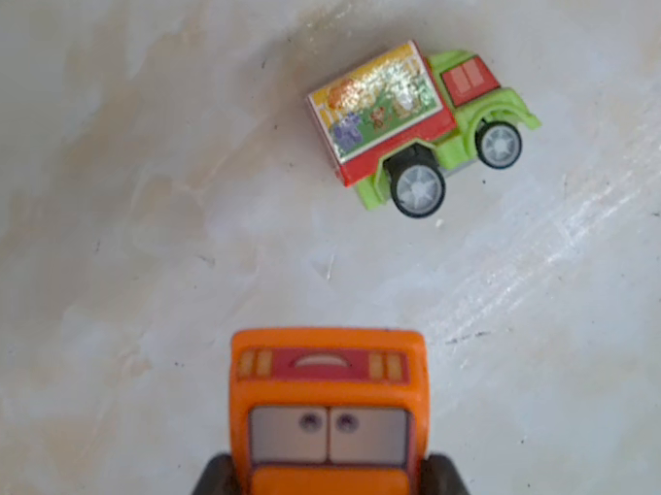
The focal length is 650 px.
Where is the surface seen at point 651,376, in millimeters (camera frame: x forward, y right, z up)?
(209, 97, -34)

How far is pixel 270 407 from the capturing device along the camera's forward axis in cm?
9.5

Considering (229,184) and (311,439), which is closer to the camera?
(311,439)

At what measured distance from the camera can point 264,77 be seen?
17.4 cm

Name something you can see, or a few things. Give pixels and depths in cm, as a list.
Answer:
- blocky plastic orange car (327,380): 9.7 cm

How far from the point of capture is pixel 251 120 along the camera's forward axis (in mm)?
177

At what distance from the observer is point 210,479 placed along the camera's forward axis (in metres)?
0.092

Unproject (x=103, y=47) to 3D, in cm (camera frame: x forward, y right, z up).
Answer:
(16.8, -6.1, 5.1)

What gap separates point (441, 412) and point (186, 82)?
117 millimetres

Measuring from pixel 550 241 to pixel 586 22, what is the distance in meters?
0.060

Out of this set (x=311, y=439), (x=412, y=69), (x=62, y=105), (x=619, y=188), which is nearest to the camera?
(x=311, y=439)

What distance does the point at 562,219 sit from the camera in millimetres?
193

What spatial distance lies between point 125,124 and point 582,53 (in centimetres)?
13.0

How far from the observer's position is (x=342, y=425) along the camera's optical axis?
0.094 metres

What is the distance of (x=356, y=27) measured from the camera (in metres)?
0.173

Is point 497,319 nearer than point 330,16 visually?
No

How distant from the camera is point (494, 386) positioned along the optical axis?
0.673ft

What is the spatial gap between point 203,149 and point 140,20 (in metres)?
0.037
